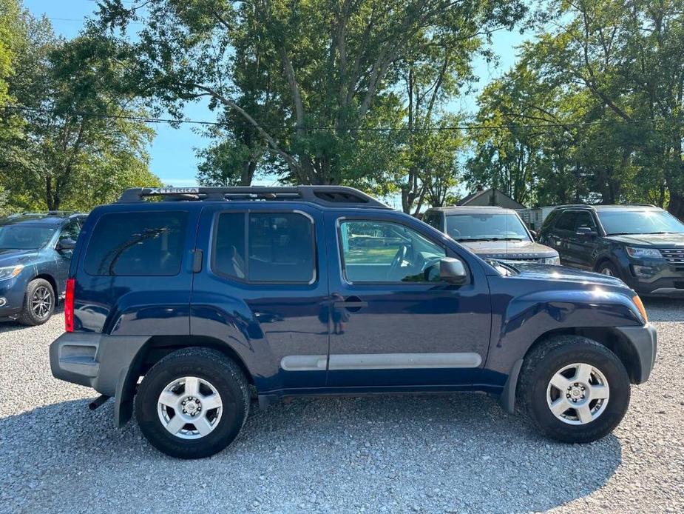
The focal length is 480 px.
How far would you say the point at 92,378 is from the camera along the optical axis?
11.5 feet

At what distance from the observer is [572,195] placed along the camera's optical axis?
1523 inches

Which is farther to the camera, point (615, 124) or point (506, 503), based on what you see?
point (615, 124)

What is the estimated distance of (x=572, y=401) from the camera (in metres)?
3.59

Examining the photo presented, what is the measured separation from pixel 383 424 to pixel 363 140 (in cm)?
1963

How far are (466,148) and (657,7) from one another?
15300 mm

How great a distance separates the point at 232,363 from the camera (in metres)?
3.54

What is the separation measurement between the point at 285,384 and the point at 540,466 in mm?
1871

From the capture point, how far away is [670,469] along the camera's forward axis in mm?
3244

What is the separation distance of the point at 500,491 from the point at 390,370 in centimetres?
105

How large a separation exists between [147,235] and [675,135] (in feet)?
78.1

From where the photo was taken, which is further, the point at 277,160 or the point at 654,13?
the point at 277,160

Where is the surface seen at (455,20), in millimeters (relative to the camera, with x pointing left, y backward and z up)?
(-5245, -22422, 10953)

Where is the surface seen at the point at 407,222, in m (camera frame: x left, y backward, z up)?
(-0.50, -3.71, 0.26)

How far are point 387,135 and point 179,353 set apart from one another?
2129 cm

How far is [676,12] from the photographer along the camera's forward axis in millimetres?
21672

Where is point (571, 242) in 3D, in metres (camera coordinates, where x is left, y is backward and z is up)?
(-4.84, -10.21, 0.30)

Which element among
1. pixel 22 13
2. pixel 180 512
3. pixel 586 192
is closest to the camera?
pixel 180 512

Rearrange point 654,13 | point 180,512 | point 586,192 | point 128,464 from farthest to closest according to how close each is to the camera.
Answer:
point 586,192 > point 654,13 > point 128,464 > point 180,512

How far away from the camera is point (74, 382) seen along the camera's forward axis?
141 inches

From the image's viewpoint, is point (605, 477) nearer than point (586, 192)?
Yes

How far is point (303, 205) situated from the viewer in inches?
146

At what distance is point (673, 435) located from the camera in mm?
3705
